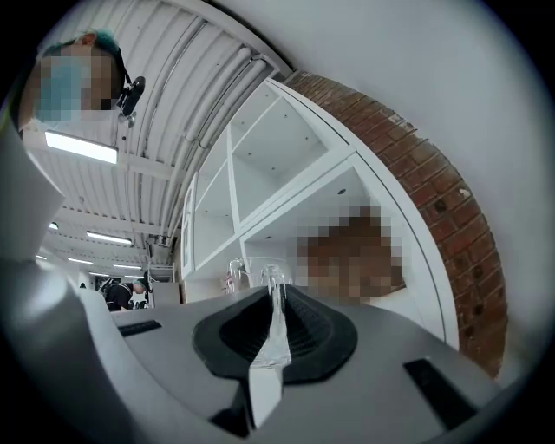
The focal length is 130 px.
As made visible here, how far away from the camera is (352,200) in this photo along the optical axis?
24.9 cm

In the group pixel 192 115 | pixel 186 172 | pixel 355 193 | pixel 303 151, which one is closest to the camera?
pixel 355 193

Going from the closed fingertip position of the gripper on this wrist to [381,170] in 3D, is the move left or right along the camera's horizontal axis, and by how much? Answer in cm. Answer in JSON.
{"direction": "right", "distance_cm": 13.3}

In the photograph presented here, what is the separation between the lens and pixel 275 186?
54.0cm

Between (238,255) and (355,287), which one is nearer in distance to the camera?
(355,287)

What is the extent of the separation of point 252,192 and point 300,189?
23.3 centimetres

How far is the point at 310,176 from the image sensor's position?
0.199 m

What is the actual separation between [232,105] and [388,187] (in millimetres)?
1401

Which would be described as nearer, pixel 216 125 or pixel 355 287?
pixel 355 287

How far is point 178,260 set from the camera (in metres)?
2.474

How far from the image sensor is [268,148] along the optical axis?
0.465 metres

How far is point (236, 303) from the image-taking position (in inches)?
2.81

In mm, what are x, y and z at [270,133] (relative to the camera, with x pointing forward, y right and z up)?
(412, -27, 304)

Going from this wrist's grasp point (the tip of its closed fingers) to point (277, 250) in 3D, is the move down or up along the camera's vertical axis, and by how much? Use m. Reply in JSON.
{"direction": "down", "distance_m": 0.029}

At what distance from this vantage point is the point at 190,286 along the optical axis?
674 mm

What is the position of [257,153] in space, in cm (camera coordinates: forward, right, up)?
(47.2, -8.0, 25.7)

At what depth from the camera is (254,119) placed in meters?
0.591

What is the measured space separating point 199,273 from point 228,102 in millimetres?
1356

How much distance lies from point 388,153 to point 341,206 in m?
0.346

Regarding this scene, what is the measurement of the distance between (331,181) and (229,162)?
0.392m

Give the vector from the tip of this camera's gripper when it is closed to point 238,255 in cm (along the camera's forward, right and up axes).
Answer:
(34.2, -13.8, -7.3)

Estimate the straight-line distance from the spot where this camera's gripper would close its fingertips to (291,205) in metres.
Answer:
0.136

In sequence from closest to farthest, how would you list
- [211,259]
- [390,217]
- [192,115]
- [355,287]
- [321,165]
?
[390,217] → [321,165] → [355,287] → [211,259] → [192,115]

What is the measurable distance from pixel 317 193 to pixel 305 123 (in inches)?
14.45

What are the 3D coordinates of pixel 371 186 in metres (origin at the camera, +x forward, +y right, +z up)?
(0.141, 0.116, 0.043)

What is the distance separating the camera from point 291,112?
0.355 metres

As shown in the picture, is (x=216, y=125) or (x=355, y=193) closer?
(x=355, y=193)
